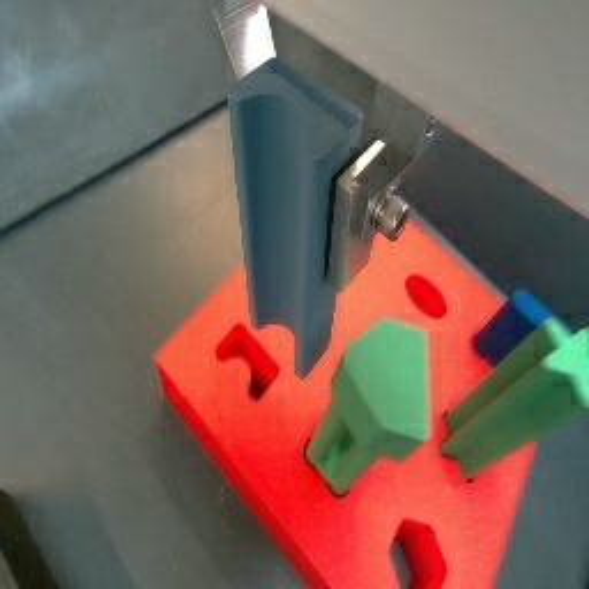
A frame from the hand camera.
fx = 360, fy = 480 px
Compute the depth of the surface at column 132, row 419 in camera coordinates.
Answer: 272 mm
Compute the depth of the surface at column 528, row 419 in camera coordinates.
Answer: 186 mm
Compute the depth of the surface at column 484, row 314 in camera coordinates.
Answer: 303 mm
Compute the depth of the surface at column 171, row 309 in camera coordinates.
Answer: 317 mm
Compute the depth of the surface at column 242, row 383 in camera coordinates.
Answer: 245 mm
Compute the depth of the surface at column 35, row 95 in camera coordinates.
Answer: 329 mm
